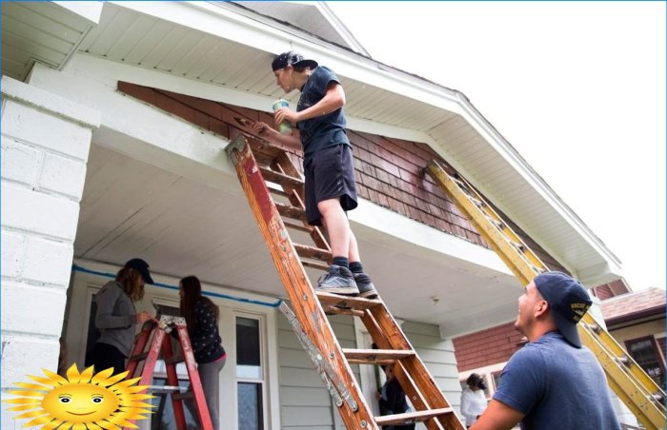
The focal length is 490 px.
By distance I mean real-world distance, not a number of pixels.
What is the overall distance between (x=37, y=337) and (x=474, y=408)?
614 cm

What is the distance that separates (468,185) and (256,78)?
10.6 ft

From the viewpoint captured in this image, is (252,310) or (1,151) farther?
(252,310)

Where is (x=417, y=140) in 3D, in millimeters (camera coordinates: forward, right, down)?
(5801, 994, -881)

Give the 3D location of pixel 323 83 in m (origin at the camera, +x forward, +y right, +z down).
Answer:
(2.89, -0.06, -0.77)

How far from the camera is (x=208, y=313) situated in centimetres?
406

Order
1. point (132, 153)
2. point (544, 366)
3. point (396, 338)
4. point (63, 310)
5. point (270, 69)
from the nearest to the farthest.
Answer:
point (544, 366) < point (63, 310) < point (396, 338) < point (132, 153) < point (270, 69)

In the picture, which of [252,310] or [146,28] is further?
[252,310]

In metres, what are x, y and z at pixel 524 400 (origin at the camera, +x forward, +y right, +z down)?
(1.57, 0.61, 0.59)

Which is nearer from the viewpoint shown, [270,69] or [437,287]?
[270,69]

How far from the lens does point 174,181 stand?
3562 millimetres

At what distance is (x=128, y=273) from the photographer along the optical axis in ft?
12.5

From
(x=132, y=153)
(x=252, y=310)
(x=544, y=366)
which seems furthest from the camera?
(x=252, y=310)

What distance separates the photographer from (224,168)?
3.25 meters

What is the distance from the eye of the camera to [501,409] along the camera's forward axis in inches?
62.4

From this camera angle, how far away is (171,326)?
3609 mm

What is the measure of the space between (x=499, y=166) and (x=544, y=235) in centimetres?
171

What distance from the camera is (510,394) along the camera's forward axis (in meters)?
1.59

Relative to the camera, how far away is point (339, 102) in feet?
9.20

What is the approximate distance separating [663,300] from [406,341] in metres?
11.3

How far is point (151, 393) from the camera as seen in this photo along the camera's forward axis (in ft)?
13.1

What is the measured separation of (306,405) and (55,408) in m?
4.18

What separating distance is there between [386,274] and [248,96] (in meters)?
2.83
